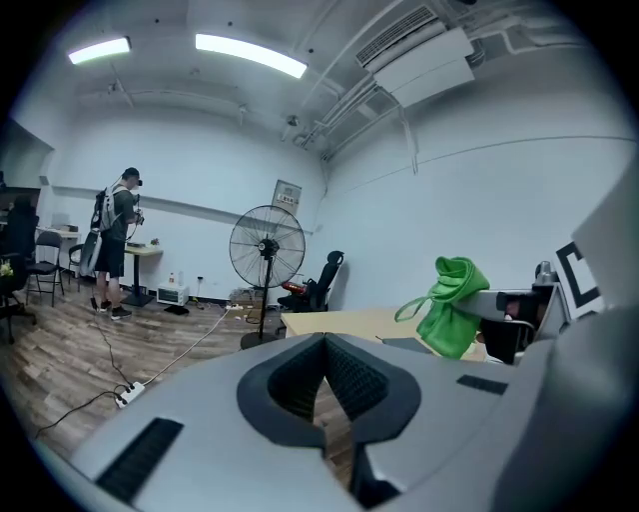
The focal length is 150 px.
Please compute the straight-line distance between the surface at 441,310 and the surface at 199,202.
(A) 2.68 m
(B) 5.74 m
A
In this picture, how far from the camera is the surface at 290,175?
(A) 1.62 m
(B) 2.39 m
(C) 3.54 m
B
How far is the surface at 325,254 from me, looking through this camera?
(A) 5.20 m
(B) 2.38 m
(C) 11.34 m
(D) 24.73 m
B
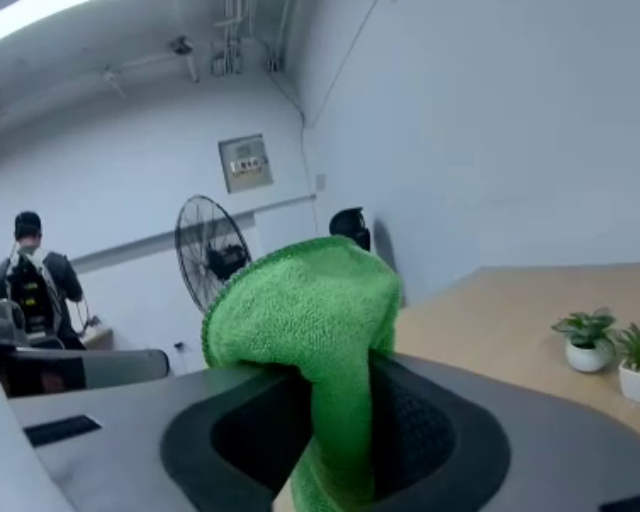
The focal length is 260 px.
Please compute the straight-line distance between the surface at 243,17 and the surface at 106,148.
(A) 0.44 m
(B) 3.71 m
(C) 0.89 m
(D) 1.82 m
D
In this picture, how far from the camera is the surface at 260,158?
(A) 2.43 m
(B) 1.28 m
A
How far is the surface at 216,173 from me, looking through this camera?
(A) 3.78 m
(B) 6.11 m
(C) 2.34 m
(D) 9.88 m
C
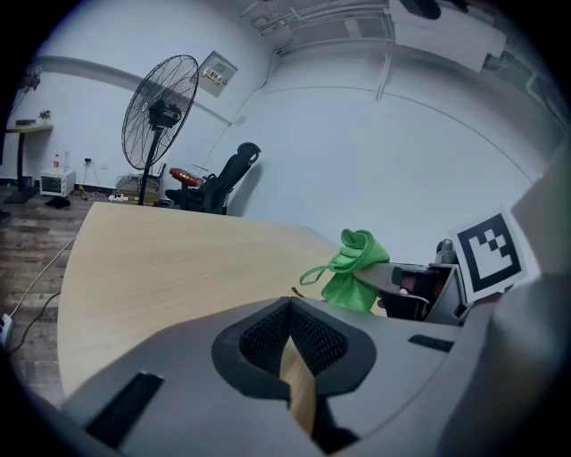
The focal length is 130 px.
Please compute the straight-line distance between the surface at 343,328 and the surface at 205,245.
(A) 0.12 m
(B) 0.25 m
B
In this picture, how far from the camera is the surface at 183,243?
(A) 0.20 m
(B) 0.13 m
A
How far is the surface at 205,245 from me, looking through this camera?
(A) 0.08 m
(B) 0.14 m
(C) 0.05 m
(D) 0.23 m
D
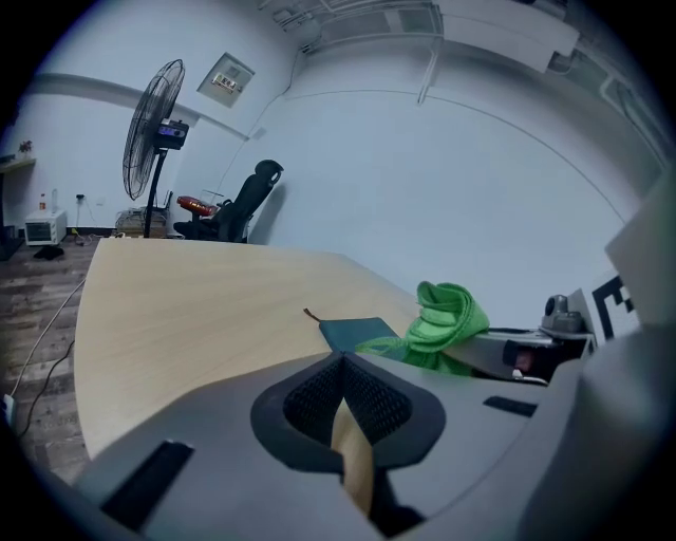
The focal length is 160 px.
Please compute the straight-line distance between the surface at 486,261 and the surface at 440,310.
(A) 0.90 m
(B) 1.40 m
A
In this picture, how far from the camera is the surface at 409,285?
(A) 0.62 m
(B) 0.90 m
B
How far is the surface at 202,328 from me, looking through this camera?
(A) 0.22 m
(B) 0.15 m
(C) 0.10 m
B
